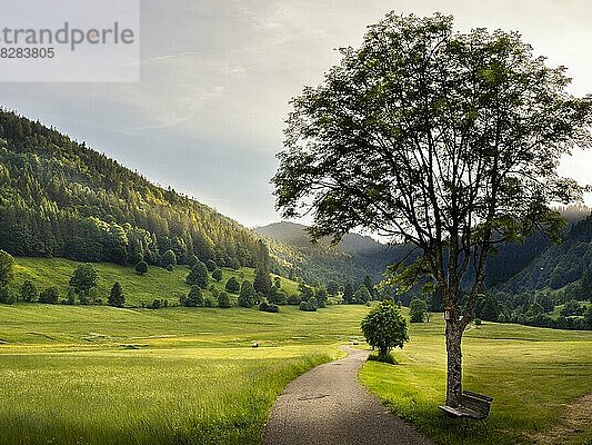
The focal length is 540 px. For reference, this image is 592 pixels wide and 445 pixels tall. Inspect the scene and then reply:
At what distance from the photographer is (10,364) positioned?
53.0m

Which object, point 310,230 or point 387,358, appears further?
point 387,358

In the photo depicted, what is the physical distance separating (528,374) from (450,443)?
4472cm

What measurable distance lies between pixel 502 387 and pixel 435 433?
29.0m

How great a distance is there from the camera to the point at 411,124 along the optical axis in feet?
79.7

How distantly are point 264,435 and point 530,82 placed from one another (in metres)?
18.5

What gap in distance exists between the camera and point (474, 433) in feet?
65.4

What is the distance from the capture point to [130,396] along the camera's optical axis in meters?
28.5

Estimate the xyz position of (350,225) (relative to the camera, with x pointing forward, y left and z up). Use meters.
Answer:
(26.99, -2.72, -0.14)

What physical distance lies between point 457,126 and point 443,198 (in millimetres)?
3491

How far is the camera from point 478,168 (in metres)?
24.1

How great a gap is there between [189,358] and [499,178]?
169ft

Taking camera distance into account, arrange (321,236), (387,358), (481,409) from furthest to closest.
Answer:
(387,358), (321,236), (481,409)

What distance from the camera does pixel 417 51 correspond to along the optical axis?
950 inches

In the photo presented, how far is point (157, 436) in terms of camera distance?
18.5 m

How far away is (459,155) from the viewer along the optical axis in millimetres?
24435

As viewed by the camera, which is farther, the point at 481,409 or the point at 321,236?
the point at 321,236

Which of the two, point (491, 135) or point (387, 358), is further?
point (387, 358)

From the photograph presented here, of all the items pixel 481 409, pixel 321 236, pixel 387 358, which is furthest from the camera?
pixel 387 358

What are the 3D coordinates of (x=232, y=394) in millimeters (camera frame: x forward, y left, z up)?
(27499, 3199, -8690)

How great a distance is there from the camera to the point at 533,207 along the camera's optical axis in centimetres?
2433

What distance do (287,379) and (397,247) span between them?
52.3 ft

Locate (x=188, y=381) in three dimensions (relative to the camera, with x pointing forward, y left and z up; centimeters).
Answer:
(3714, 735, -1081)
